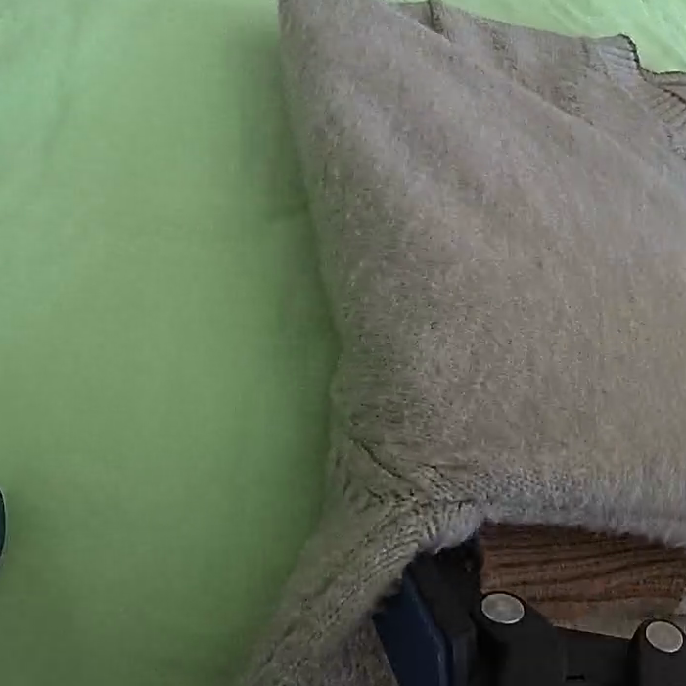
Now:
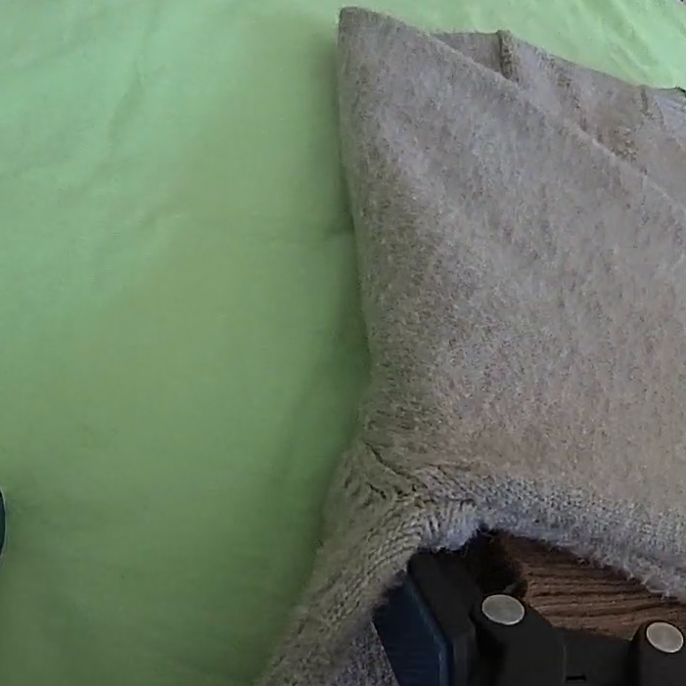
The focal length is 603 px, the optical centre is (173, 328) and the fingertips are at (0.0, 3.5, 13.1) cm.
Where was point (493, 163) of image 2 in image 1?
[456, 119]
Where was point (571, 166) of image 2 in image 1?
[524, 125]
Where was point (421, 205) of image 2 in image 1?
[386, 176]
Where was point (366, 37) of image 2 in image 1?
out of view
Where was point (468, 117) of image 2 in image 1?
[424, 74]
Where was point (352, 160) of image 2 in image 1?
[307, 129]
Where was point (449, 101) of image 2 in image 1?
[403, 57]
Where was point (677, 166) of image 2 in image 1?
[626, 115]
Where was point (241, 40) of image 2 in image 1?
[165, 41]
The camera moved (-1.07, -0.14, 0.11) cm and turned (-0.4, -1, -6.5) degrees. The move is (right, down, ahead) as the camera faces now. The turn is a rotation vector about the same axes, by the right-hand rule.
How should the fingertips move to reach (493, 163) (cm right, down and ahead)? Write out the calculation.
In image 1: (456, 119)
Lens distortion: too large to triangulate
Estimated depth ~ 14.6 cm
Right of the camera ~ 8.9 cm
Down from the camera ~ -4.6 cm
Offset = (right, down, depth) - fingertips = (8.9, -4.6, 14.6) - (0.0, 3.5, 13.1) = (8.9, -8.1, 1.5) cm
Between the fingers? no
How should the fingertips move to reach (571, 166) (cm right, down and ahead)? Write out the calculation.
In image 1: (524, 125)
Lens distortion: too large to triangulate
Estimated depth ~ 14.8 cm
Right of the camera ~ 12.0 cm
Down from the camera ~ -4.9 cm
Offset = (right, down, depth) - fingertips = (12.0, -4.9, 14.8) - (0.0, 3.5, 13.1) = (12.0, -8.4, 1.7) cm
Between the fingers? no
